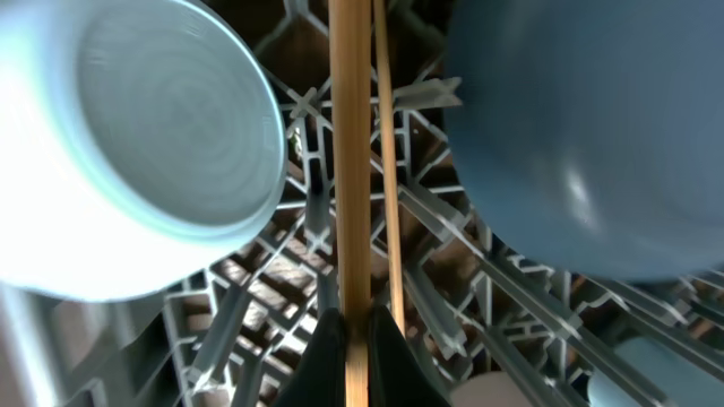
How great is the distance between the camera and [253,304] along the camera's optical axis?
0.743ft

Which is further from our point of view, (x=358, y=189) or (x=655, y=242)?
(x=655, y=242)

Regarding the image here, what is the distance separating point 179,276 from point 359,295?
80mm

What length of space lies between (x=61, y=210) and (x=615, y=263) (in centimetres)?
20.5

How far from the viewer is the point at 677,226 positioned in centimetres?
14.9

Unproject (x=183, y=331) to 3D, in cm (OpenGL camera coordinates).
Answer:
(-10.9, -8.1, -22.8)

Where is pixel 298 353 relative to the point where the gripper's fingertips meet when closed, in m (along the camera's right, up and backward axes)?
(-0.040, -0.066, -0.148)

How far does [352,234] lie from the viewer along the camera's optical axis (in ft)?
0.269

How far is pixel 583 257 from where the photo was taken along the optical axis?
159mm

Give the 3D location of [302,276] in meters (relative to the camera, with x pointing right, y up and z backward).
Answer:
(-0.035, -0.048, -0.233)

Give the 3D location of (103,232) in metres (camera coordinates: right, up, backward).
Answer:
(-0.073, -0.009, -0.105)

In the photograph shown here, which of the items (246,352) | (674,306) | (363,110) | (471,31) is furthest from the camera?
(246,352)

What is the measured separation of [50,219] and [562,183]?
168 millimetres

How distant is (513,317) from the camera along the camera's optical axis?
0.817 feet

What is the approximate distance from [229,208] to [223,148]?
0.072ft

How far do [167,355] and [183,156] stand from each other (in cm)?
15.9

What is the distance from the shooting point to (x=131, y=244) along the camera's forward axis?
11.0 centimetres

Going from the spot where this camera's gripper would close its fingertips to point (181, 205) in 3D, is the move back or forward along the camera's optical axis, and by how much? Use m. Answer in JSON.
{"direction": "forward", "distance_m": 0.018}

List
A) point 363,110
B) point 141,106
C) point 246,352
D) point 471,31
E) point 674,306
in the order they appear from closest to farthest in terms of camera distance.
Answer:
point 363,110 < point 141,106 < point 471,31 < point 674,306 < point 246,352

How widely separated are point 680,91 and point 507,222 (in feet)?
0.255

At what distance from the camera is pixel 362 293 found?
3.39 inches

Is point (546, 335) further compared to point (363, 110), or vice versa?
point (546, 335)

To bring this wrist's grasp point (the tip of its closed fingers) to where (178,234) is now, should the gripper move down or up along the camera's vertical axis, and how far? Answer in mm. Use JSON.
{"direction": "up", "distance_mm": 25}

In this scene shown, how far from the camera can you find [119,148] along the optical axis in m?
0.099

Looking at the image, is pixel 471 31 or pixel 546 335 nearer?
pixel 471 31

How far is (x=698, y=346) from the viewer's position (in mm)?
218

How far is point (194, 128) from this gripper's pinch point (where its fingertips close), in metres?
0.085
